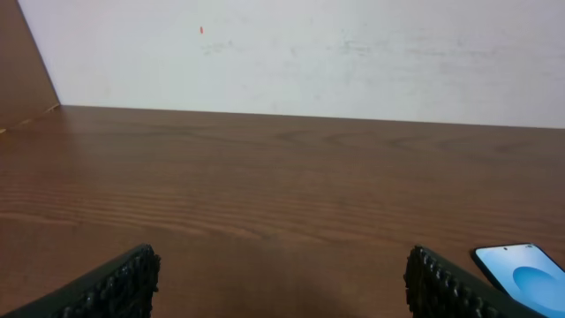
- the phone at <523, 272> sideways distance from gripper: right: 235mm
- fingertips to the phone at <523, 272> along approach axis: 131mm
